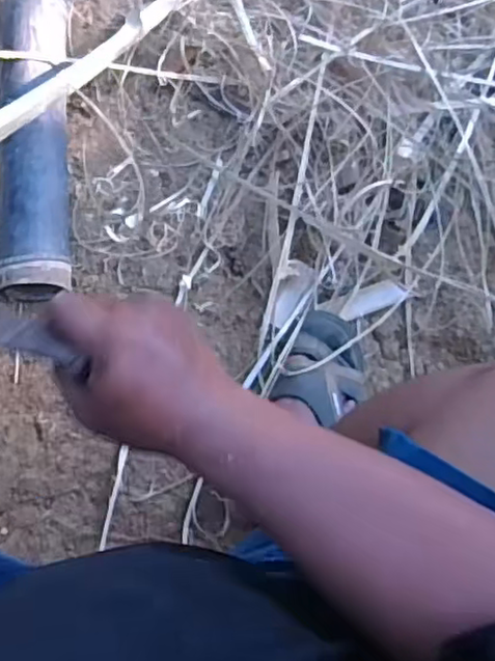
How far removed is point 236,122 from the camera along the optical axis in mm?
980

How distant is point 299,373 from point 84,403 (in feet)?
1.558

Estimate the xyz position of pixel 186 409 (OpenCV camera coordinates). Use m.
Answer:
(-0.037, 0.043, 0.396)

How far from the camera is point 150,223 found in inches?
35.86

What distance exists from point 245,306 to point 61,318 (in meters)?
0.547

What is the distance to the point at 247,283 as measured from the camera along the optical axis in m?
0.929

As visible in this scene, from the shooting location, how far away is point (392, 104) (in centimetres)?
92.9

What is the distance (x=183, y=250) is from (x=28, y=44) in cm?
35.9

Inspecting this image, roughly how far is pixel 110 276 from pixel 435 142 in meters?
0.495

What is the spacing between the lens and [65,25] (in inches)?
35.47

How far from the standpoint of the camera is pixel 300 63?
0.950 metres

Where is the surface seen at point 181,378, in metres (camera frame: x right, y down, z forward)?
(-0.040, 0.025, 0.397)

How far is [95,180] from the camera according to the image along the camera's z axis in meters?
0.912

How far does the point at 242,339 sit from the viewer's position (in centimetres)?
91.3

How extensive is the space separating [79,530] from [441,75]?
792 millimetres

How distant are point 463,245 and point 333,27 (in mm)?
370

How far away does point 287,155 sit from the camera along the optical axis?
0.949m

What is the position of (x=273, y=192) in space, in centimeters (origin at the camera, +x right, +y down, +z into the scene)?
(3.5, -19.9, 93.2)
